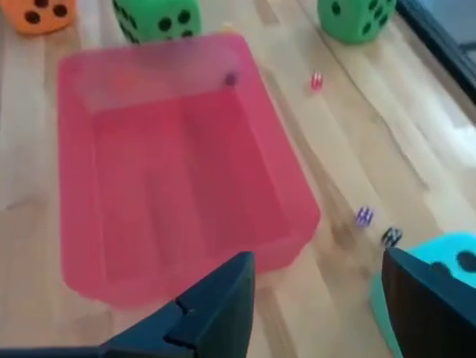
If the arm drove the camera straight at either of the teal die at (456, 253) or the bright green die at (151, 19) at the same speed, which would leave more time to stop before impact? -> the bright green die
Compared with the teal die at (456, 253), does the bright green die at (151, 19) need the focus ring turned more toward minimum focus? -> no
If the teal die at (456, 253) drifted to the left in the image and the bright green die at (151, 19) didn't move, would the two get closer horizontally? -> yes
Scanning the image left to right, which of the teal die at (456, 253) or the bright green die at (151, 19) would the arm reach last? -> the teal die
